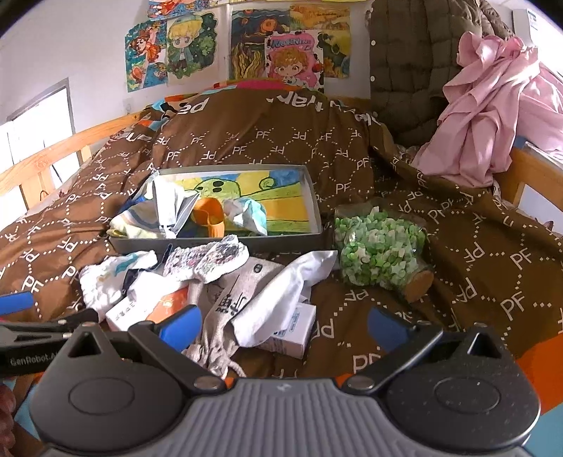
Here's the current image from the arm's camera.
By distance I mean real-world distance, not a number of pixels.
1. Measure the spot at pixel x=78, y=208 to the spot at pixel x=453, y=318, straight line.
~60.3 cm
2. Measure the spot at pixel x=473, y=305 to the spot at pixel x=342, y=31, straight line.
~115.2 cm
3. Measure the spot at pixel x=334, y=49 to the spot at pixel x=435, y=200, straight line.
~89.0 cm
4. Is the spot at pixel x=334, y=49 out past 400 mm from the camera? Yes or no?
Yes
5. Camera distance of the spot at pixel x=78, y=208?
~36.9 cm
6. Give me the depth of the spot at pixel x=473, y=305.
~24.0 cm
